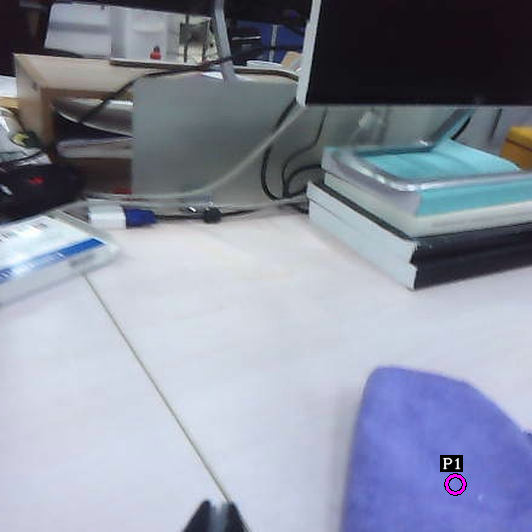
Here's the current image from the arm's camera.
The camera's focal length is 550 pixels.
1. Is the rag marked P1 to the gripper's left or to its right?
Right.
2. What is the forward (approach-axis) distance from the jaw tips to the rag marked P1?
185 mm.
